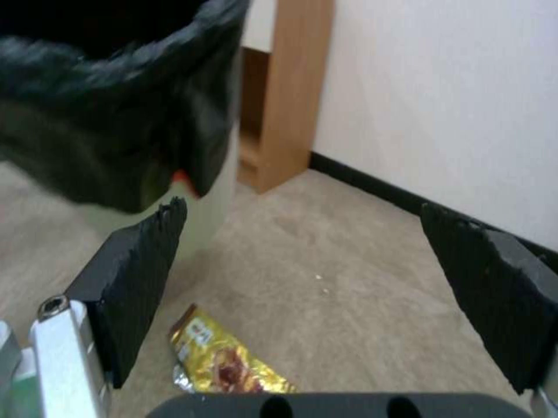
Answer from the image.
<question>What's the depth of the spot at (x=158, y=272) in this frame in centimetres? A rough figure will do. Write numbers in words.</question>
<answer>Ten centimetres.</answer>
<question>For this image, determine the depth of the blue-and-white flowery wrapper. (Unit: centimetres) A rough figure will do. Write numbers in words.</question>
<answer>Not in frame.</answer>
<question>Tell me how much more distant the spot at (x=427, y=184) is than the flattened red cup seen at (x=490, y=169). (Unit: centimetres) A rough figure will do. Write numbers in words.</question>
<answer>Not in frame.</answer>
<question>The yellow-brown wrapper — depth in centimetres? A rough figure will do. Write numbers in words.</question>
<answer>Thirty-six centimetres.</answer>
